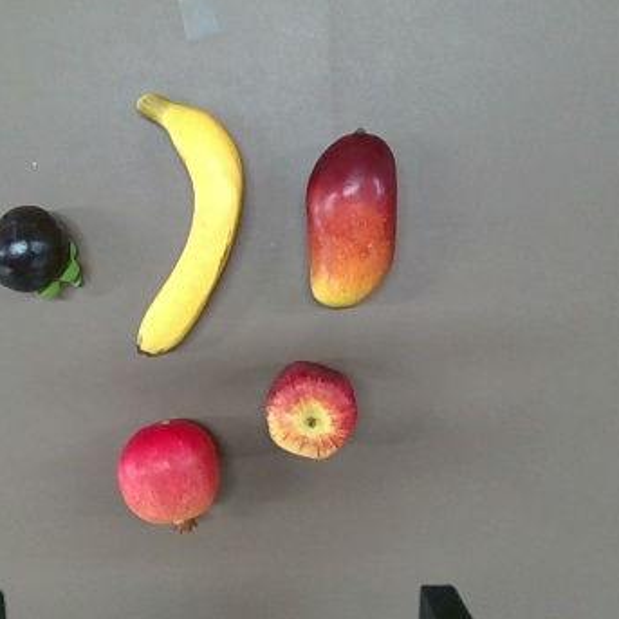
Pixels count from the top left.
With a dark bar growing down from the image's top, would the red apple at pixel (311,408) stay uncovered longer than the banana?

Yes

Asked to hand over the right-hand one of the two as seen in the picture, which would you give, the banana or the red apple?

The red apple

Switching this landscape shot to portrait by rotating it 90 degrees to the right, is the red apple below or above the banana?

Below

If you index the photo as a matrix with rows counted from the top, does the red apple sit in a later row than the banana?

Yes

